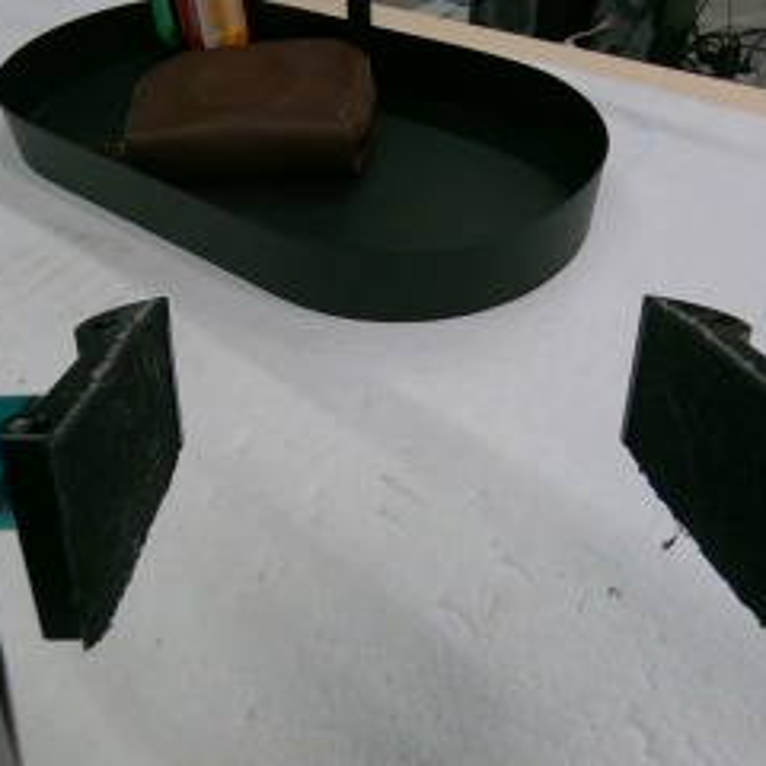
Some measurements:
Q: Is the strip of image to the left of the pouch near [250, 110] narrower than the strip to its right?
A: yes
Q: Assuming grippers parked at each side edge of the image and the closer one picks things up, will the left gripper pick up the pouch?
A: yes
